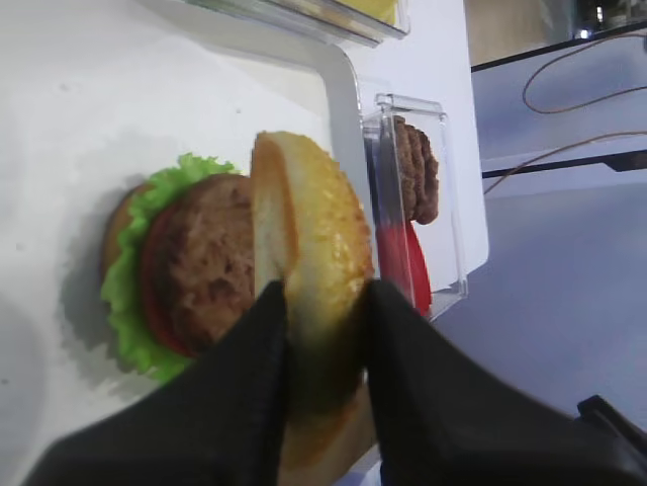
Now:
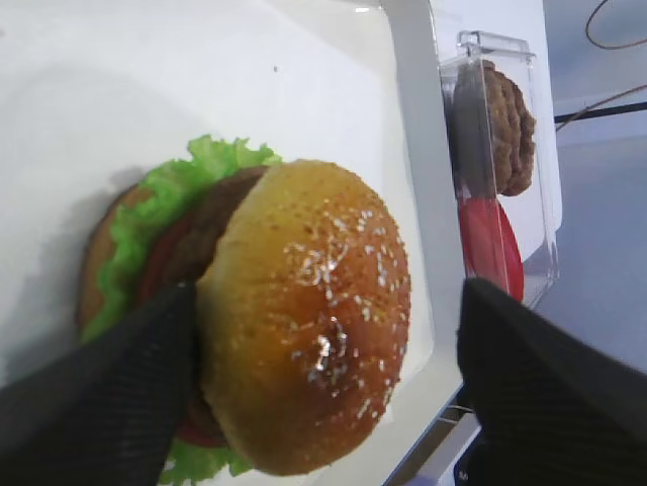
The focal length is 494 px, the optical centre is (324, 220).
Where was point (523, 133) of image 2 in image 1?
[427, 172]
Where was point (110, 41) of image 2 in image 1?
[129, 93]
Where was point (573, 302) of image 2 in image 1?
[519, 343]
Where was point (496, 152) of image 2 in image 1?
[403, 184]
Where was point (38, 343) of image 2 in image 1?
[74, 278]
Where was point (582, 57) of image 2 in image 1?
[520, 119]
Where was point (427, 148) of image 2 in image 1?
[353, 180]
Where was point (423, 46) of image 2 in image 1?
[350, 105]
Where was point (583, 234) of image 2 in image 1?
[526, 279]
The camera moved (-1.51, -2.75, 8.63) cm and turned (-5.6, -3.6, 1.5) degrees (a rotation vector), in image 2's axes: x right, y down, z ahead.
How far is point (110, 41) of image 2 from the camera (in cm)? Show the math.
Same point in image 1: (129, 93)
Lens distortion: small
Corrected for the turn = (129, 93) rotated by (5.6, 3.6, -1.5) degrees = (155, 48)
Disparity in x = 155 - 110 = 45 px
Pixels from centre = 155 - 324 = -169 px
Depth = (focal length × move right - pixels from centre × move ahead) / disparity = (494 × (-1.51) - (-169) × 8.63) / 45 = (-745.94 - (-1458.47)) / 45 = 712.53 / 45 = 15.8 cm
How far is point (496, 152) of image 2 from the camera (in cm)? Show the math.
Same point in image 1: (403, 184)
Lens distortion: small
Corrected for the turn = (403, 184) rotated by (5.6, 3.6, -1.5) degrees = (435, 132)
Disparity in x = 435 - 496 = -61 px
Pixels from centre = 435 - 324 = 111 px
Depth = (focal length × move right - pixels from centre × move ahead) / disparity = (494 × (-1.51) - 111 × 8.63) / (-61) = (-745.94 - 957.93) / (-61) = -1703.87 / (-61) = 27.9 cm
